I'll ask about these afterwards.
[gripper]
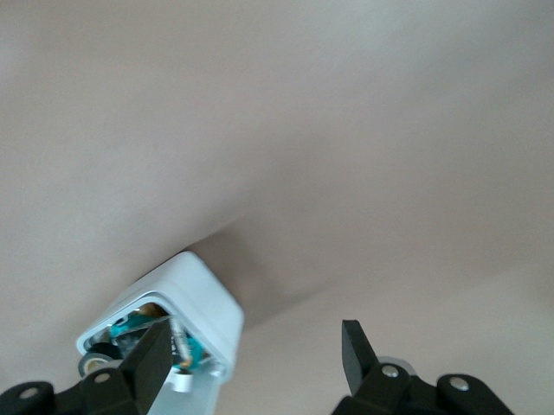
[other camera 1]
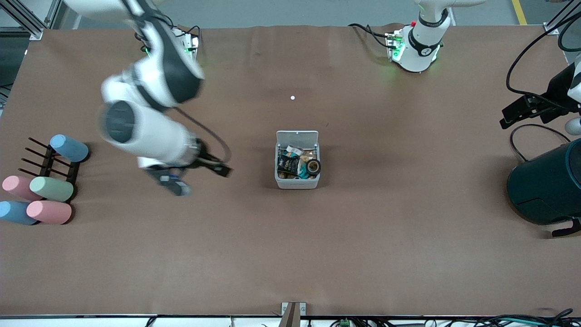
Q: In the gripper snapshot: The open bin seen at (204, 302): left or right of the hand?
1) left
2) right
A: 1
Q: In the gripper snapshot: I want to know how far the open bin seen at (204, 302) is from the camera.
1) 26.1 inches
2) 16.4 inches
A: 2
